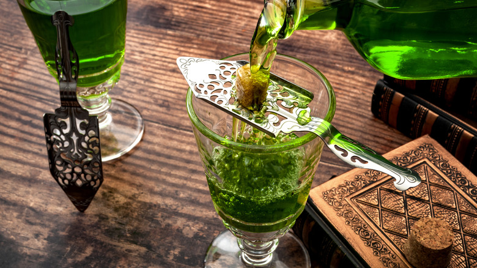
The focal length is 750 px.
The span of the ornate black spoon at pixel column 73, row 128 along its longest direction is 14.8cm.
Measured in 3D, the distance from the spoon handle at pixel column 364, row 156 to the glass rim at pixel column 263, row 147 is 5.8cm.
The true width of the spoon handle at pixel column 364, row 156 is 1.2cm.
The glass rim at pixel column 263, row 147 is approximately 8.0cm in width.
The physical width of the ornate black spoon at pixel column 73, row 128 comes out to 4.0cm.
